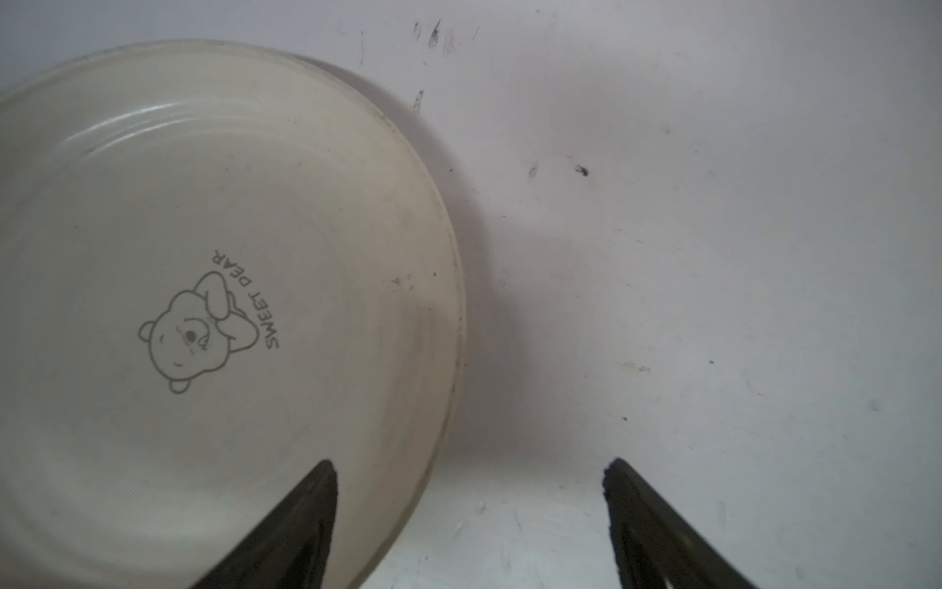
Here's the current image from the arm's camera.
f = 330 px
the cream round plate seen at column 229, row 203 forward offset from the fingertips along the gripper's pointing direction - 3 inches
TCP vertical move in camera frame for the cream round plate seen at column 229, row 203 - up
